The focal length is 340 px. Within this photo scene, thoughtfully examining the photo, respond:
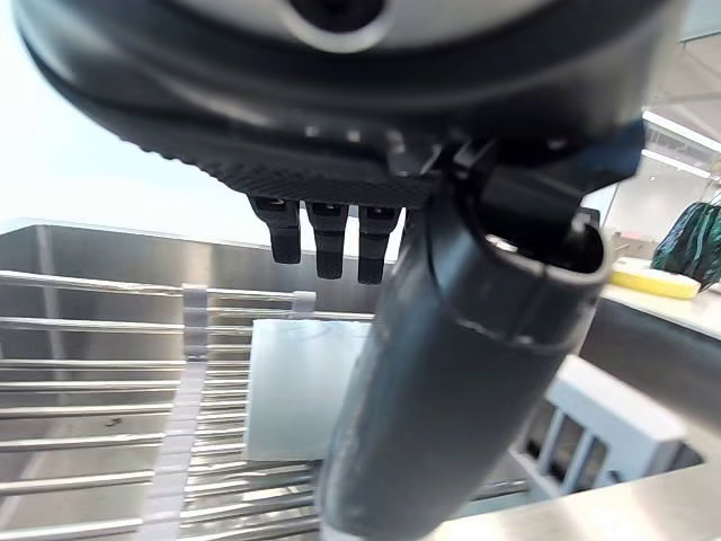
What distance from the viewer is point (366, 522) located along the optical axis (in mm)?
75

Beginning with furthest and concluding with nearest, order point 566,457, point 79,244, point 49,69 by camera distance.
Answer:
point 79,244
point 566,457
point 49,69

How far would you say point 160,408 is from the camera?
230 mm

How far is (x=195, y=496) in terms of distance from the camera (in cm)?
14.9

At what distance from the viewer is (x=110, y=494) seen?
16.7 centimetres

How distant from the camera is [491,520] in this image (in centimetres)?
12.1

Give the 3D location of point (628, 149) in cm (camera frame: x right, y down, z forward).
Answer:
(4.0, -2.1, 5.5)

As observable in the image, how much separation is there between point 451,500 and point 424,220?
0.057m

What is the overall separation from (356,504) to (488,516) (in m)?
0.075

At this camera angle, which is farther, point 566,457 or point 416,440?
point 566,457

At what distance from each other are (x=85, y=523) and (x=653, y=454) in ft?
0.840

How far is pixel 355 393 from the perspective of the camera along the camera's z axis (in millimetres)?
70

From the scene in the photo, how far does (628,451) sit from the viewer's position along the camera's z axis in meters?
0.177

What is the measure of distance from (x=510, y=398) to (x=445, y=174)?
0.132 ft

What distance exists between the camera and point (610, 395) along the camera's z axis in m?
0.199

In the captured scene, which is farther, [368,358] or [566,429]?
[566,429]

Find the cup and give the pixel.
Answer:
[303,386]

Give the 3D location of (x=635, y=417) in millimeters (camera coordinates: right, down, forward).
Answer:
(135, 70, 180)
